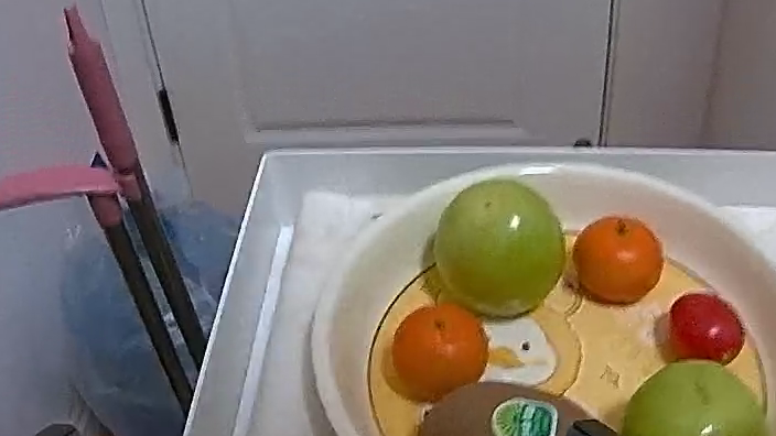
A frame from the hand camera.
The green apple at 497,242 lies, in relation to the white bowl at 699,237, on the left side of it in the image.
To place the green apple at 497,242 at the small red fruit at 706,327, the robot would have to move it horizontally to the right in the image.
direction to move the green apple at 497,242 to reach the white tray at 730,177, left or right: right
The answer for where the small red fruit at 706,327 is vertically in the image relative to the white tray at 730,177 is down.
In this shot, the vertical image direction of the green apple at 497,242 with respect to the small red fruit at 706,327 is up.
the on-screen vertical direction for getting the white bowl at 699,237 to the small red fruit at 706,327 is down
